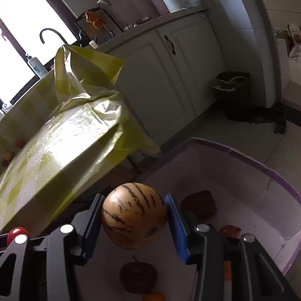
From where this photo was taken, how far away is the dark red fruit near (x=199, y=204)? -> 0.259 meters
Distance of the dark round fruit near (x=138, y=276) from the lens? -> 0.202 meters
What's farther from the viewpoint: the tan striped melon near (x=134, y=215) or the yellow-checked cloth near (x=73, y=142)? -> the yellow-checked cloth
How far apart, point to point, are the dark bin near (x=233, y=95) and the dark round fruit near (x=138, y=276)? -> 1.013 meters
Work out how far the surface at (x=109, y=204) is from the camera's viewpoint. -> 0.097 meters
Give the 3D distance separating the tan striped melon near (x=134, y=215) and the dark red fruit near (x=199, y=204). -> 0.202 meters
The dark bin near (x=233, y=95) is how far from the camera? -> 0.868 meters
